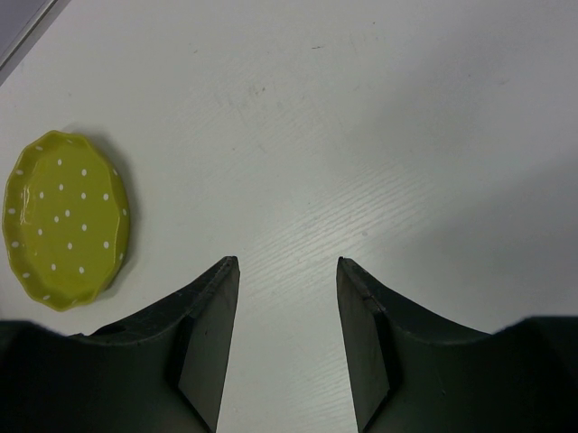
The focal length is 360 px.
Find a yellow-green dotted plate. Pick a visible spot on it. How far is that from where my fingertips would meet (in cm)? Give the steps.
Where the fingertips would meet: at (285, 264), depth ≈ 14.9 cm
Yellow-green dotted plate: at (65, 221), depth ≈ 39.6 cm
Forward = object depth - fingertip depth = 39.6 - 14.9 = 24.7 cm
Right of the fingertips ≈ -24.7 cm
Down from the fingertips ≈ -1.4 cm
Total distance = √(forward² + right² + down²) = √(24.7² + (-24.7)² + (-1.4)²) = 35.0 cm
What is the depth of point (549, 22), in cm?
22.0
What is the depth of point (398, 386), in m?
0.064
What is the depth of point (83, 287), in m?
0.386
